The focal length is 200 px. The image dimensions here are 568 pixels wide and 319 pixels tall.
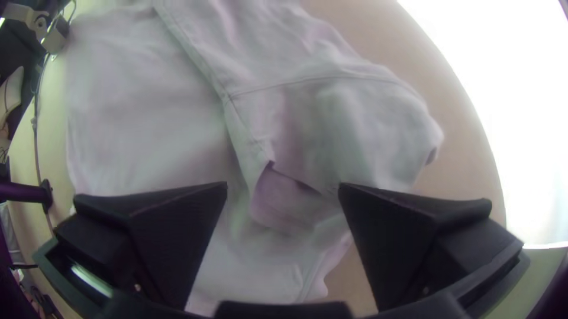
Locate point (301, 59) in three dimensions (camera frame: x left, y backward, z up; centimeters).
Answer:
(-1.8, -20.9, 8.2)

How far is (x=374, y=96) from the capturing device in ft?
0.51

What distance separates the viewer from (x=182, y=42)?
210 mm

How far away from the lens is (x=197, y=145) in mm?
180

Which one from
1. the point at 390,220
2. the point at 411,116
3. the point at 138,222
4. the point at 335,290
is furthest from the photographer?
the point at 335,290

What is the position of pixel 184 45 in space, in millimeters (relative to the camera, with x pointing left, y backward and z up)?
(123, -210, 110)

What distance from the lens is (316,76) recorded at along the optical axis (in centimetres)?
18.8

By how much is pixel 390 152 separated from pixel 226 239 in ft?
0.52

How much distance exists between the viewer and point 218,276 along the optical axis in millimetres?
144

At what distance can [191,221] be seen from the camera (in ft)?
0.24

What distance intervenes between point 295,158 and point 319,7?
0.753 feet

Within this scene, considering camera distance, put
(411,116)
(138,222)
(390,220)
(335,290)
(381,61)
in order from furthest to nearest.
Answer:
1. (381,61)
2. (335,290)
3. (411,116)
4. (390,220)
5. (138,222)

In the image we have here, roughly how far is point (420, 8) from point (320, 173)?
0.42m

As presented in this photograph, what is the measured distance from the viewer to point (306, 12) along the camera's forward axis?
0.822ft

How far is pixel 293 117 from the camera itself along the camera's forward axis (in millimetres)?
193

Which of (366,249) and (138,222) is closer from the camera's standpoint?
(138,222)

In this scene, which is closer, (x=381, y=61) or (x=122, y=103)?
(x=122, y=103)

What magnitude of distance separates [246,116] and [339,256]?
0.549 ft

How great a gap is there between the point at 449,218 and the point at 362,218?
5.0 cm

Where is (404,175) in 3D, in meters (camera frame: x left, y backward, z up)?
(-0.079, -0.116, -0.027)

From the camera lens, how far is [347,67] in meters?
0.19

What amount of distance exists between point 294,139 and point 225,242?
0.12m

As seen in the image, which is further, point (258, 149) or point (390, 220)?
point (258, 149)
